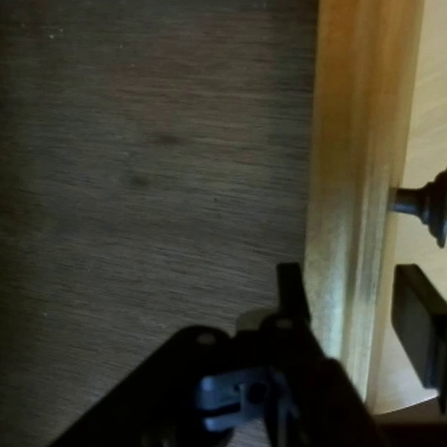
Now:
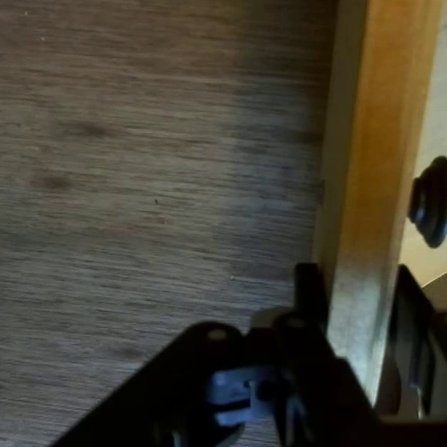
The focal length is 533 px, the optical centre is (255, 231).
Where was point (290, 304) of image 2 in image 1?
moved
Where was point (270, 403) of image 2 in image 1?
on the gripper
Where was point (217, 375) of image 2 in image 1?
on the gripper
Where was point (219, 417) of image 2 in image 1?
on the gripper
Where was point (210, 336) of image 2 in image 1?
on the gripper
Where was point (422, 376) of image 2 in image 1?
on the gripper
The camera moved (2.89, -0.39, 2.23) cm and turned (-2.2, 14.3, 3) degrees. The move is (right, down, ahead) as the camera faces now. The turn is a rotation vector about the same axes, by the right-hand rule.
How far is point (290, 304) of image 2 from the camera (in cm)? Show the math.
In image 1: it moved, so can't triangulate
Depth by eye ≈ 22.2 cm
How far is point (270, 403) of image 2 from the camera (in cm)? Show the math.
In image 1: it moves with the camera, so can't triangulate
Depth by eye ≈ 12.3 cm
